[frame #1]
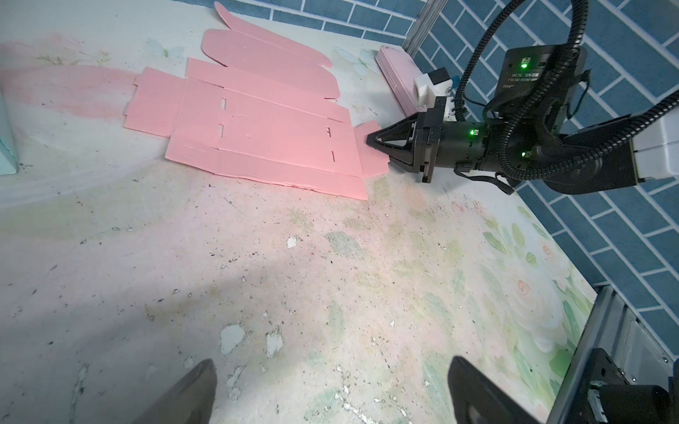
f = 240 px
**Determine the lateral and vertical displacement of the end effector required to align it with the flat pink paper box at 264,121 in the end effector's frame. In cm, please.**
8.5 left, 6.8 up

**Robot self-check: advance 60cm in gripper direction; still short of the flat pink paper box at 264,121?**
no

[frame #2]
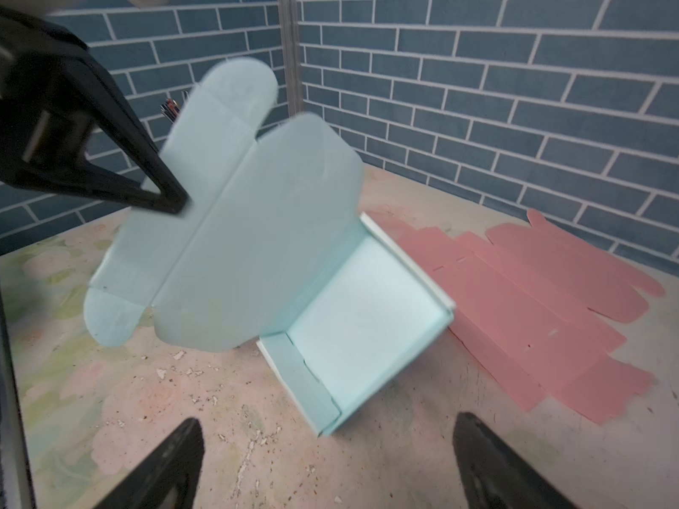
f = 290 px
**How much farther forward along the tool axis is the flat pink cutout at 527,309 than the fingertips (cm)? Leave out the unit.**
24.9

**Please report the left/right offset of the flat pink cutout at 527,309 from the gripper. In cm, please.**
27.0 right

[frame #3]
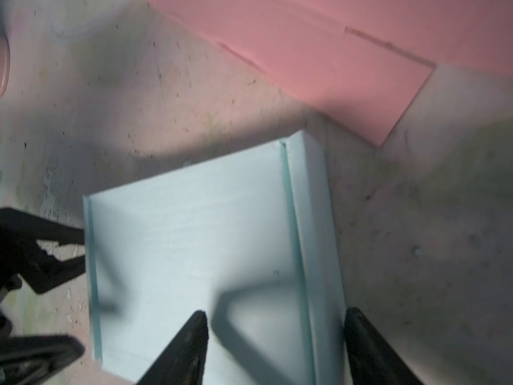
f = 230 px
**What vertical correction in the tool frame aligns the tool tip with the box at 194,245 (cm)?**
1.8 up

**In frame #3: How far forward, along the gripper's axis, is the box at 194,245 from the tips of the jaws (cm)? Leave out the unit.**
2.3

